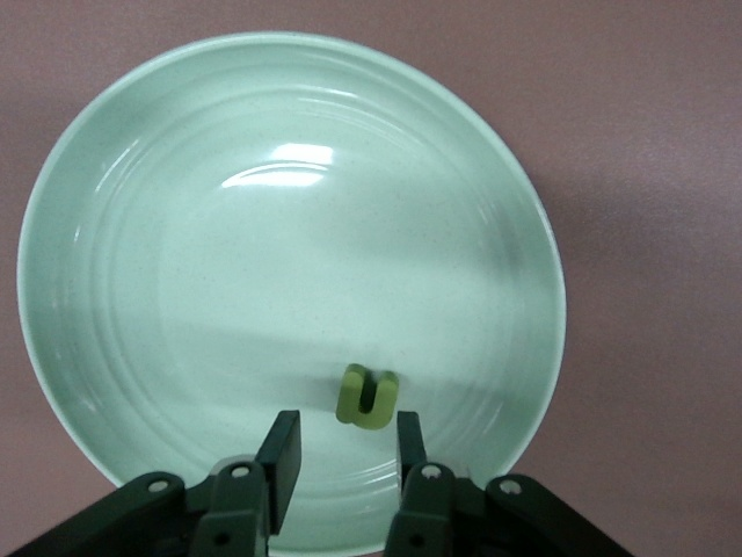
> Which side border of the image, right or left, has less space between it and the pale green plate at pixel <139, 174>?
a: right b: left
b
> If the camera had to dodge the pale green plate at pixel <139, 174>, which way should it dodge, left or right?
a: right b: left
a
